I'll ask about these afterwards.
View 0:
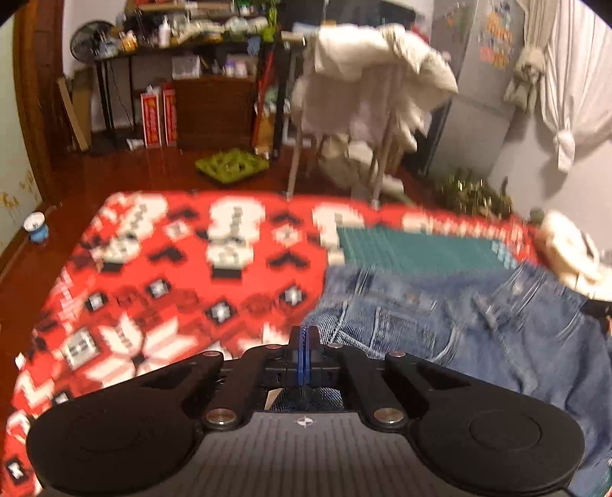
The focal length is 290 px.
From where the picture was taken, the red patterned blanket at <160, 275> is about 25.8 cm away.
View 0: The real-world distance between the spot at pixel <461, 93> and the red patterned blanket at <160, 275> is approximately 173.8 cm.
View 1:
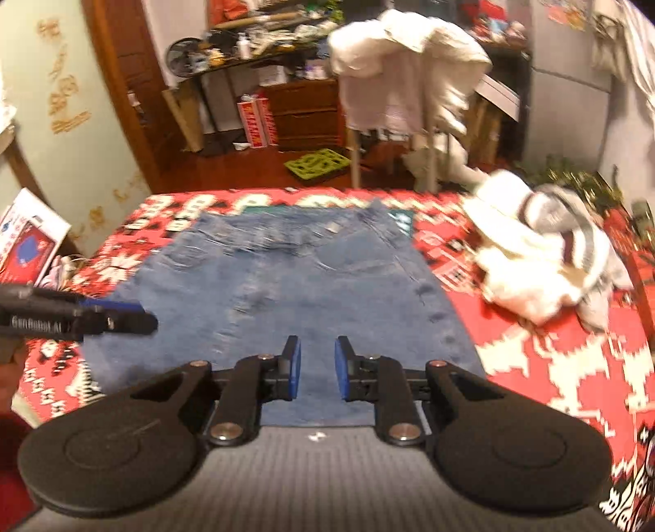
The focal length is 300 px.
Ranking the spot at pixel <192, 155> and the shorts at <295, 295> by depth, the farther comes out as the spot at pixel <192, 155>.
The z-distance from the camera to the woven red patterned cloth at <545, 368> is 22.8 cm.
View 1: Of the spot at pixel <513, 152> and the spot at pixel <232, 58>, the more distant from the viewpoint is the spot at pixel <232, 58>.
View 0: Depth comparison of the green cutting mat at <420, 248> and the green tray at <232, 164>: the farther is the green tray.
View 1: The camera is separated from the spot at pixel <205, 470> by 4.1 cm.
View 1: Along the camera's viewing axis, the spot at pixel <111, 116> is 132.9 cm out.
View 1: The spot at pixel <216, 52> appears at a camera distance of 165.7 cm.
